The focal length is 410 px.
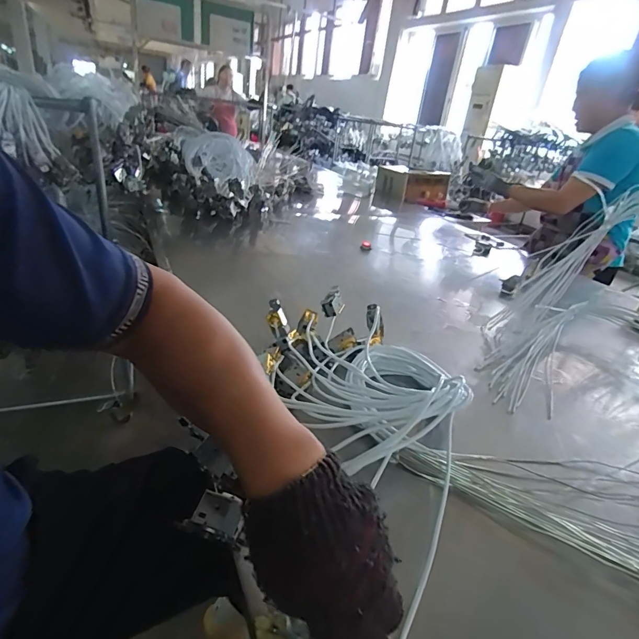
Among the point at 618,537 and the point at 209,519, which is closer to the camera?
the point at 209,519

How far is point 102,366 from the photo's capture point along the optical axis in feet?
4.744

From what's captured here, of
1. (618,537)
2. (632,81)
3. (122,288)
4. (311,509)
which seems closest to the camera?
(311,509)

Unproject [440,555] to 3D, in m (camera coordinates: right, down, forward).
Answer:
(0.195, 0.379, 0.657)

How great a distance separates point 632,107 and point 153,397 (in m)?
2.037

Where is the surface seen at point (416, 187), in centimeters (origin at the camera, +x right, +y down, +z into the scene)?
(53.6, -73.0, 226.0)

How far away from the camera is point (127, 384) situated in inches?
58.36

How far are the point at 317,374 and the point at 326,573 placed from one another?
1.108 ft

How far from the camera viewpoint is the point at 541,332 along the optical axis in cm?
81.8

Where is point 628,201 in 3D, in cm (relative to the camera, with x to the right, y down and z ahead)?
(63.3, -24.1, 83.8)

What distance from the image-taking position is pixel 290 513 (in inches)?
9.83

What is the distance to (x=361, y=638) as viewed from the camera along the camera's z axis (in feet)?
0.804

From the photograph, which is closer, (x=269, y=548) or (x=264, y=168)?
(x=269, y=548)

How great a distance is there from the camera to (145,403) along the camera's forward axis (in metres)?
1.588

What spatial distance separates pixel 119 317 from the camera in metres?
0.331

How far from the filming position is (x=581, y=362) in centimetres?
80.8

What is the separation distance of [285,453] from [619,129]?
1.709 metres

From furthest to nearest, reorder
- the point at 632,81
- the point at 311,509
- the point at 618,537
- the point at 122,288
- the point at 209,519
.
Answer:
the point at 632,81 → the point at 618,537 → the point at 209,519 → the point at 122,288 → the point at 311,509

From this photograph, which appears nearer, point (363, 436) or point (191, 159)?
point (363, 436)

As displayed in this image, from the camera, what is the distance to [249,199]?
4.569 ft

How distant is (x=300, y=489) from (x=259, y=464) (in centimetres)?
3.2

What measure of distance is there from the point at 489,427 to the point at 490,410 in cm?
4.4

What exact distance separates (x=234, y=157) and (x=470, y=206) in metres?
1.286
